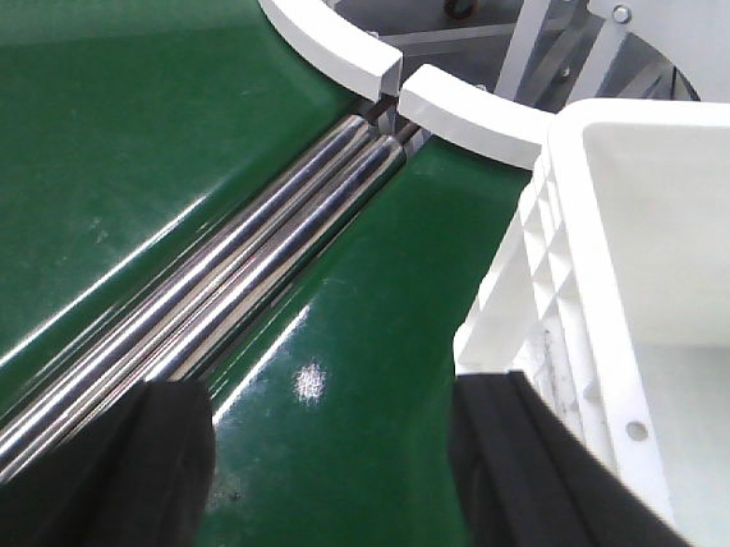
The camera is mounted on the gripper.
### Pixel x=194, y=433 is how far from the camera (meters)? Format: JSON
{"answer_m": 0.099}

### the depth at pixel x=38, y=267 (meters)? Format: JSON
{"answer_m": 0.482}

### What's the depth to pixel x=434, y=455 (meters)? Format: JSON
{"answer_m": 0.413}

### What is the distance between the camera and pixel x=317, y=231 (meters)? Format: JSON
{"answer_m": 0.510}

### what's the real distance pixel x=434, y=455 to pixel x=317, y=231
Measure in meters. Format: JSON
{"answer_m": 0.197}

